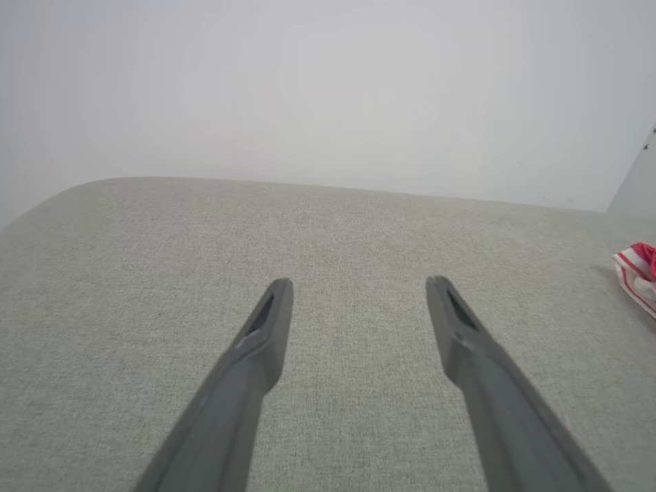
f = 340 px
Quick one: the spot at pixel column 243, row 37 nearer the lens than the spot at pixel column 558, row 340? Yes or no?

No.

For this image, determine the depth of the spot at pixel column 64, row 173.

66 centimetres.

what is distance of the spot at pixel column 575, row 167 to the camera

66 centimetres.

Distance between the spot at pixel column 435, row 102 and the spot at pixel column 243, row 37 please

34 centimetres.

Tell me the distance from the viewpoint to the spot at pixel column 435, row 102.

59 centimetres.

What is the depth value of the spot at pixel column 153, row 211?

40 centimetres.

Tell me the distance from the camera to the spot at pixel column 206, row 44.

54 centimetres.

